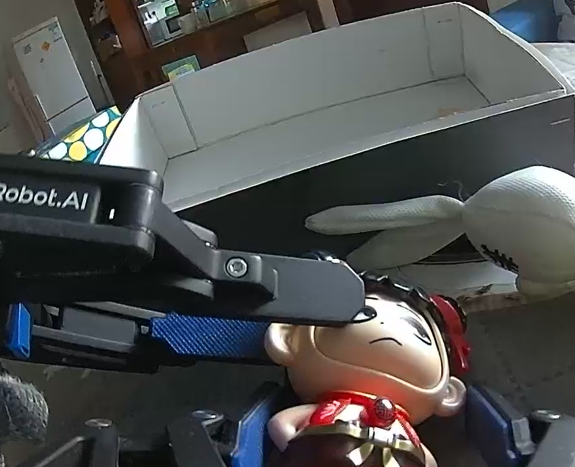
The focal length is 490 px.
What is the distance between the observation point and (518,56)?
10.25 inches

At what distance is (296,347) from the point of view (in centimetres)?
14.1

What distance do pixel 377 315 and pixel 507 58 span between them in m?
0.227

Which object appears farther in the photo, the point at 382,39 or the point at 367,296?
the point at 382,39

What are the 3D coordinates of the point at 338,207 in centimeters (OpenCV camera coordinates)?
(2.3, -1.2, 22.1)

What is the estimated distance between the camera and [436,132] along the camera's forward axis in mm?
199

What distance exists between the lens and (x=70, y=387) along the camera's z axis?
26.3cm

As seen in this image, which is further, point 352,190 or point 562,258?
point 352,190

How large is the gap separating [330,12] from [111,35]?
2.627 m

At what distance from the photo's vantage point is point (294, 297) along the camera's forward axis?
0.441 feet

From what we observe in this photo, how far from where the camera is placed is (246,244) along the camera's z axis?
232 millimetres

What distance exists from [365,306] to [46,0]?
5.020 meters

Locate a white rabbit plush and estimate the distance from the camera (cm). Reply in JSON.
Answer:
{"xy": [559, 234], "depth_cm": 15.8}

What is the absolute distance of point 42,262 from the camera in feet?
0.329

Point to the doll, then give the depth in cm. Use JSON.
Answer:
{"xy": [368, 352], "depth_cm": 13.4}

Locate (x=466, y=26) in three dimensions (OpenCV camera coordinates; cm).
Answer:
(13.2, -16.4, 33.8)

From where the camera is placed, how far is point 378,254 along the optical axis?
0.230m

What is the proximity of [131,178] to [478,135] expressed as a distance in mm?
159

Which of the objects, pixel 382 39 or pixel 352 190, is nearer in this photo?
pixel 352 190
